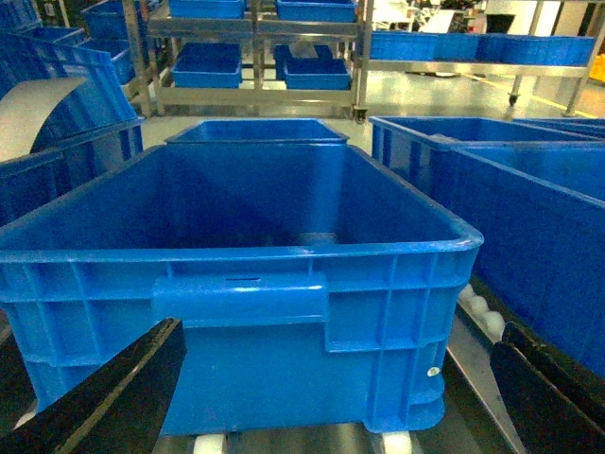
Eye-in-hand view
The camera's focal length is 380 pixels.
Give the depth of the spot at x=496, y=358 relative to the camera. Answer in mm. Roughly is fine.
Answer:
Around 104 millimeters.
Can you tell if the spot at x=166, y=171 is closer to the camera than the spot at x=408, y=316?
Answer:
Nope.
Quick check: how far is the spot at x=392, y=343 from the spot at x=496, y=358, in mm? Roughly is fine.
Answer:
Around 172 millimeters.
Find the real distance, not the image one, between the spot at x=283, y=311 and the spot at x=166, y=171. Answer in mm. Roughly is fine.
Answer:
Around 464 millimeters.
